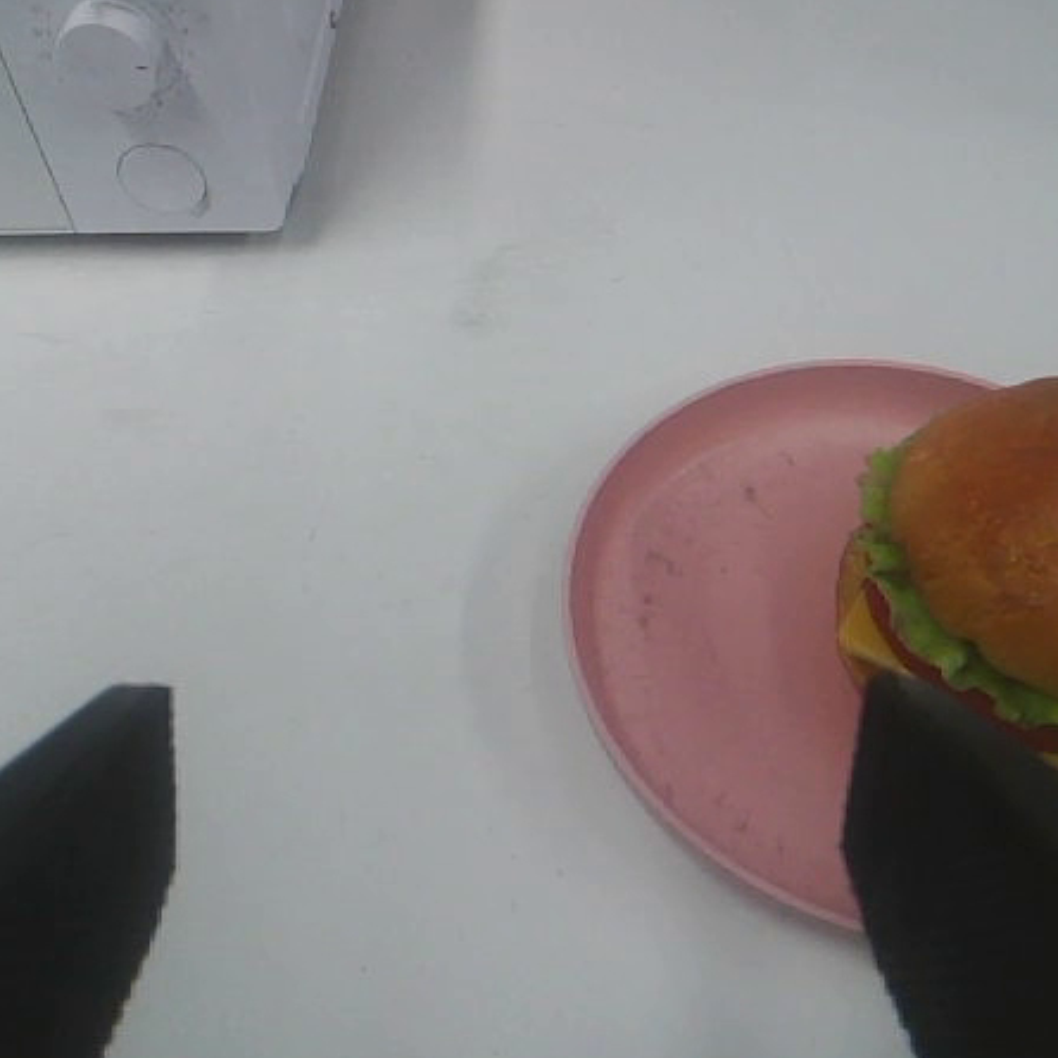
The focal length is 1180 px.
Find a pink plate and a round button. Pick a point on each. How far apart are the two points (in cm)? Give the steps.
Pink plate: pixel (709, 538), depth ≈ 42.0 cm
Round button: pixel (160, 177), depth ≈ 50.4 cm
Difference across the image ≈ 26.3 cm
Depth difference = 50.4 - 42.0 = 8.4 cm
Distance = √(difference across the image² + depth difference²) = √(26.3² + 8.4²) = 27.6 cm
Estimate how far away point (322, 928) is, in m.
0.347
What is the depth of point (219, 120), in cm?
48.0
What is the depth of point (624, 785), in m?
0.371
